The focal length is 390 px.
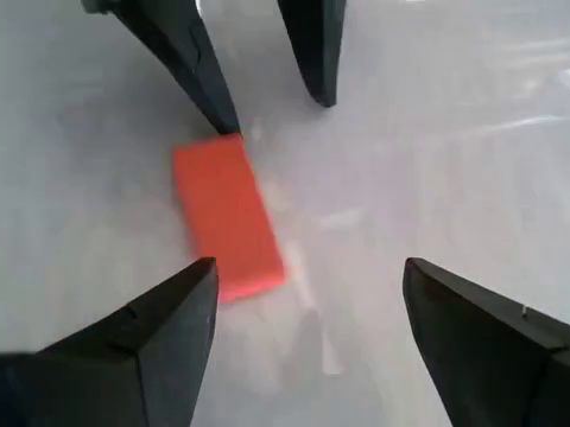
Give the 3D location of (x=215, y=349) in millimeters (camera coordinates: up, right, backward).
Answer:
(-51, -26, -143)

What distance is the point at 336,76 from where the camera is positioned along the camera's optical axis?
0.607 ft

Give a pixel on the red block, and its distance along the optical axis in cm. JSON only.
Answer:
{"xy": [228, 233], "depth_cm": 14.8}

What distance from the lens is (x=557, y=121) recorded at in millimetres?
223

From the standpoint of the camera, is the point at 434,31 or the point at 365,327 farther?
the point at 434,31

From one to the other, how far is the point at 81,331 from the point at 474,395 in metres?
0.074

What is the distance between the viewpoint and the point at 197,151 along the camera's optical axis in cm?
15.8

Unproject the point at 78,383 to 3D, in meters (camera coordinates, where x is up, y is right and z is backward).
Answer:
(-0.019, -0.023, -0.042)

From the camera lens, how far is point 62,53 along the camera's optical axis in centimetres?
17.3

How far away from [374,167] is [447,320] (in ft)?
0.363

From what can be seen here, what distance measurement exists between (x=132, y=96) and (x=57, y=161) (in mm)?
44

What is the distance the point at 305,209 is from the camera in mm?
171

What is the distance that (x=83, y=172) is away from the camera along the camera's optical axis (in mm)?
156

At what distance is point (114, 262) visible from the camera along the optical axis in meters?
0.146

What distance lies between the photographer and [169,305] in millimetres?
73

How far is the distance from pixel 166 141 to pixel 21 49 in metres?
0.080

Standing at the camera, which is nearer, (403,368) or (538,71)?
(403,368)

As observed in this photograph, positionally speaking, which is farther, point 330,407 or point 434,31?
point 434,31
